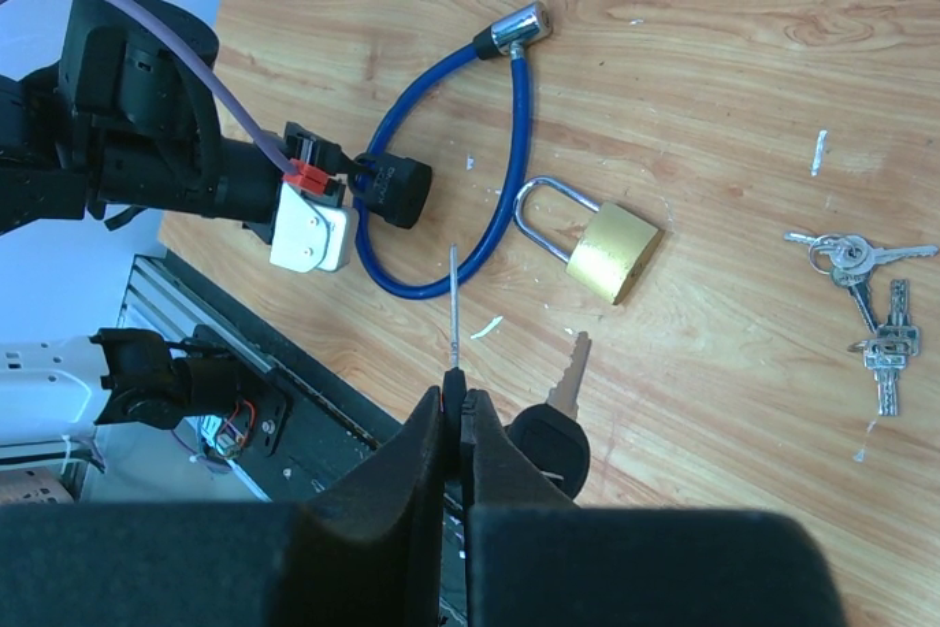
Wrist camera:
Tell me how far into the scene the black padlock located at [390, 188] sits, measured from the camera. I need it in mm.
489

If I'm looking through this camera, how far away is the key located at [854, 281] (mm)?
318

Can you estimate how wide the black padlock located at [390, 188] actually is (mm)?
59

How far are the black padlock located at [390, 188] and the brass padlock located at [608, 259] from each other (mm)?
201

